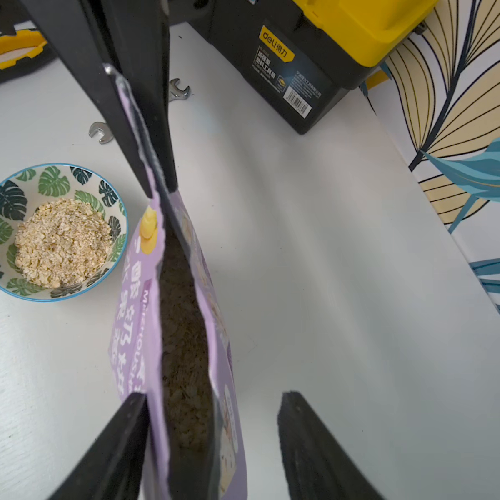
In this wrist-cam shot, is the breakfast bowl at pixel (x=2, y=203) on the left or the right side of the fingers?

Left

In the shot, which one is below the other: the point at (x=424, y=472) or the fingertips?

The point at (x=424, y=472)

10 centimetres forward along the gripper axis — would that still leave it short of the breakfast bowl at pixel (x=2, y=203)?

Yes

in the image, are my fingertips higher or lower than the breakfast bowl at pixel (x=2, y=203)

Lower

